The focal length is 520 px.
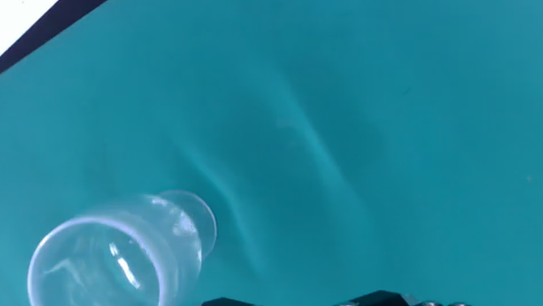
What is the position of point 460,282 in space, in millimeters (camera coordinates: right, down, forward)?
(149, 102, 399)

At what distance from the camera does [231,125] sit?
0.42m

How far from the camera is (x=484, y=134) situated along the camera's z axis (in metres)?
0.39

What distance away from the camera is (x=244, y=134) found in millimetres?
416

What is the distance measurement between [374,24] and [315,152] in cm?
10.7

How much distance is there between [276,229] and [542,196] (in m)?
0.21

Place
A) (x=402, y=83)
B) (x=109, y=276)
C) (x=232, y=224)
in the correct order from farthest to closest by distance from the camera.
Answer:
(x=232, y=224) > (x=402, y=83) > (x=109, y=276)

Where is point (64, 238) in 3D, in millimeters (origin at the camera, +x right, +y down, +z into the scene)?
(-122, 51, 317)

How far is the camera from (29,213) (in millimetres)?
449

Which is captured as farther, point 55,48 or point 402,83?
point 55,48

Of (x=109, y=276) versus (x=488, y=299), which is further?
(x=488, y=299)

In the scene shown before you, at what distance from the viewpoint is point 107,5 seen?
42.4cm

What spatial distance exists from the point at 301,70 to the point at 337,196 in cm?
10.2

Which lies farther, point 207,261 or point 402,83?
point 207,261

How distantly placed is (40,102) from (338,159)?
0.25 meters

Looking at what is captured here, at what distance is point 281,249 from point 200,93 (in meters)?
0.14

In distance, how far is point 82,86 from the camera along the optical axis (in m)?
0.43

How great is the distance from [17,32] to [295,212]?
0.27 metres

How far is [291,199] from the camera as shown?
414 millimetres

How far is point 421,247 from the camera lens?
402 millimetres

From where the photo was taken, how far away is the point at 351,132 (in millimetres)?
403

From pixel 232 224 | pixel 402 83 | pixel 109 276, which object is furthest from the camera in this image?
pixel 232 224

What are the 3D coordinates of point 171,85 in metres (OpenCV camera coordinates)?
(-0.079, -0.053, 0.422)
